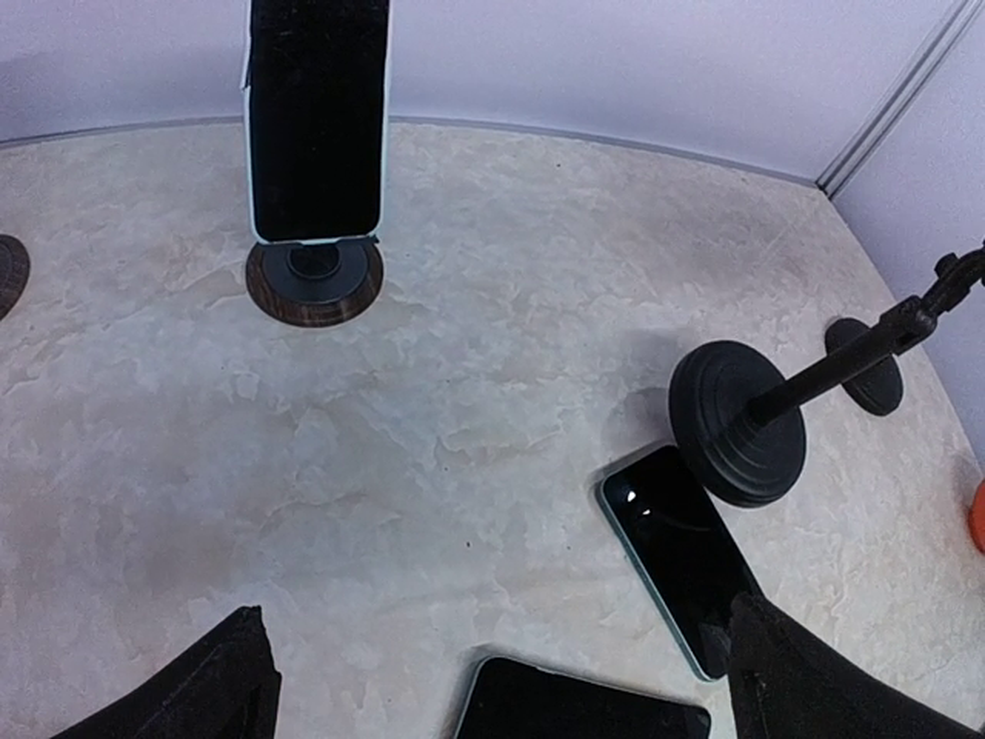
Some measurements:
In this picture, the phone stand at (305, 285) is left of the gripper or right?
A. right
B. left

B.

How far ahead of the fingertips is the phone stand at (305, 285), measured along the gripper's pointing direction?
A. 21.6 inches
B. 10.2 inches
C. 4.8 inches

B.

